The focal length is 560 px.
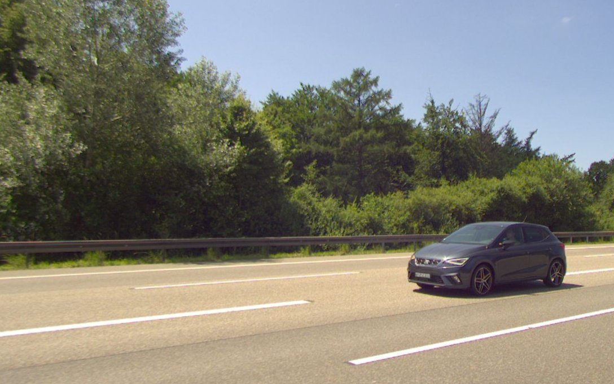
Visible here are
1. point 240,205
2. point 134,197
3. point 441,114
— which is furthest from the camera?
point 441,114

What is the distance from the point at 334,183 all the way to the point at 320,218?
23137 mm

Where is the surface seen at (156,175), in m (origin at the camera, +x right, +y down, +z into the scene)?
(-6.88, -0.68, 26.98)

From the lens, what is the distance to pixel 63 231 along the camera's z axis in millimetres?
22246

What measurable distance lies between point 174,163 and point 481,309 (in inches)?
725

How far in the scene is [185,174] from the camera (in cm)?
2507

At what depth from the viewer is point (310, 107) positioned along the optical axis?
199 ft

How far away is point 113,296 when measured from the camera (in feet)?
35.4

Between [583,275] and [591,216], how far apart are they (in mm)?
32246

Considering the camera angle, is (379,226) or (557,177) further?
(557,177)

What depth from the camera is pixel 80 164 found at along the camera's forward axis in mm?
22567

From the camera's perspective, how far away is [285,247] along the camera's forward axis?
26.5 metres

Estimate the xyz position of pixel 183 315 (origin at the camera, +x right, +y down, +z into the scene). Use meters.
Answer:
(-1.85, 1.80, 8.67)

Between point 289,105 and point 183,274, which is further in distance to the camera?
point 289,105

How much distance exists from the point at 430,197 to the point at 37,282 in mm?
24466

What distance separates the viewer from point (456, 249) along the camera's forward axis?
36.8 ft

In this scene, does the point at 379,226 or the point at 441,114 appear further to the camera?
the point at 441,114

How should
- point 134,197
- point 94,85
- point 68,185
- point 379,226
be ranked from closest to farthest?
point 94,85 < point 68,185 < point 134,197 < point 379,226

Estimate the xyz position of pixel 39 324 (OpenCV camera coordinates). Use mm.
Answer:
(-3637, 1764, 8112)

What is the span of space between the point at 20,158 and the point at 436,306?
57.5 feet

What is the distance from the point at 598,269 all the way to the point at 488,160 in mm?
52210

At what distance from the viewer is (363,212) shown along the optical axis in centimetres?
3067

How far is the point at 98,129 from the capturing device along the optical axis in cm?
2293
